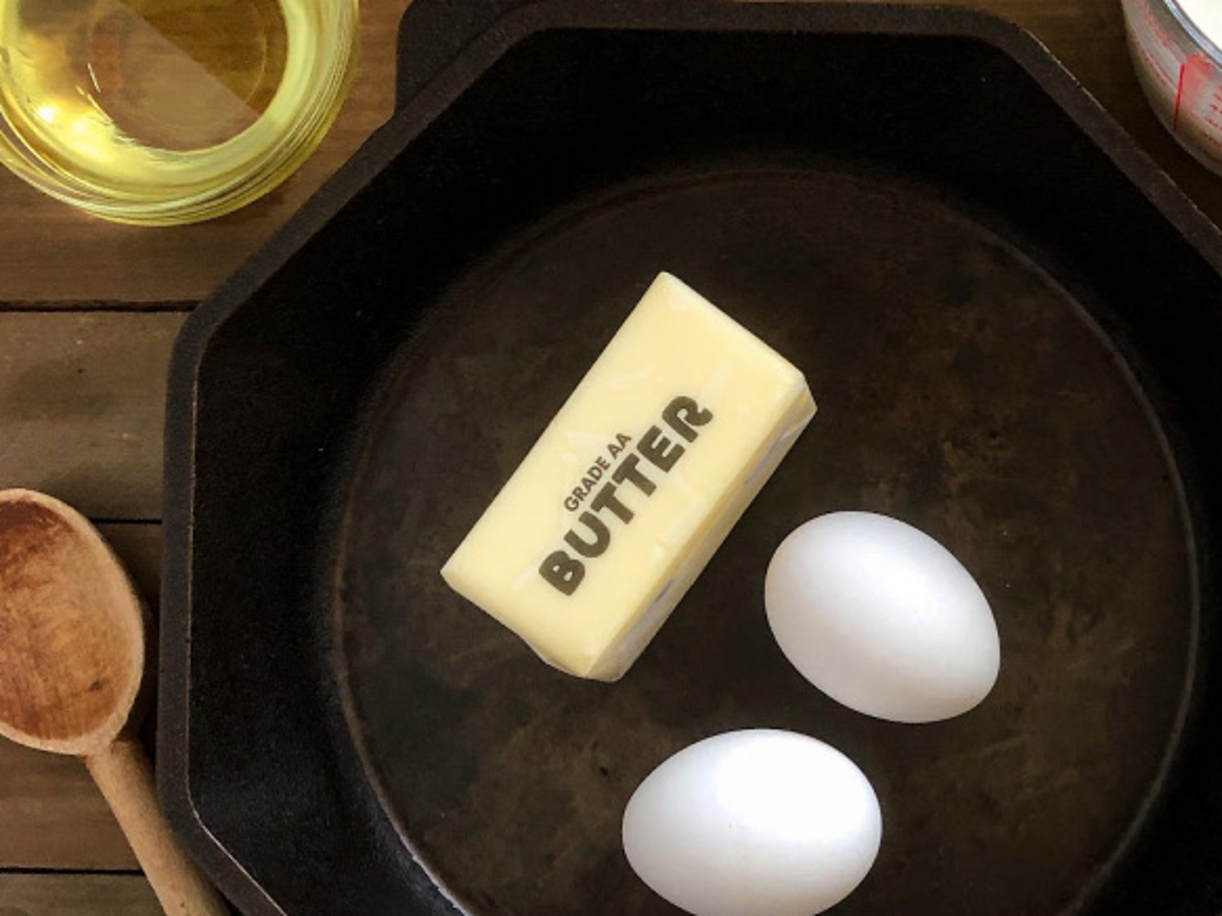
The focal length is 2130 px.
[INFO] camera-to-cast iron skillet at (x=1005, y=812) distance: 480 mm
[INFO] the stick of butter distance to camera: 453 mm
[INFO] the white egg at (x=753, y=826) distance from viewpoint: 441 mm
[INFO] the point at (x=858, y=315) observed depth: 487 mm
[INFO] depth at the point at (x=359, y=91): 490 mm
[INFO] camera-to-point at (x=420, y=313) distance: 488 mm
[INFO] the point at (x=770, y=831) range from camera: 442 mm
